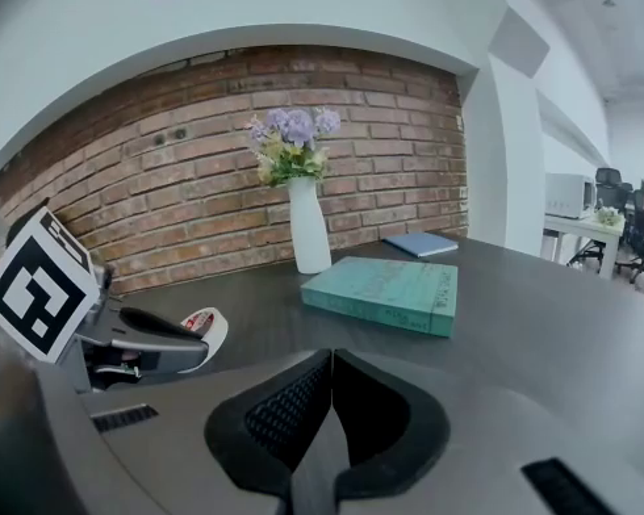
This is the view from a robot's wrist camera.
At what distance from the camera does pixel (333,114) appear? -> approx. 353 millimeters
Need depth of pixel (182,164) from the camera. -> approx. 487 millimeters
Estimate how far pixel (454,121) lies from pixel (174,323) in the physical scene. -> approx. 1060 millimeters
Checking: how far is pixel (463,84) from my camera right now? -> approx. 554 millimeters
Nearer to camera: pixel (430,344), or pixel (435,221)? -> pixel (430,344)
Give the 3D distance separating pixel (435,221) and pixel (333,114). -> approx. 599 millimeters
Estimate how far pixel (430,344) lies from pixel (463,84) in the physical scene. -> approx. 1018 millimeters
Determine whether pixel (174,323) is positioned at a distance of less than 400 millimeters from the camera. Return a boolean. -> true
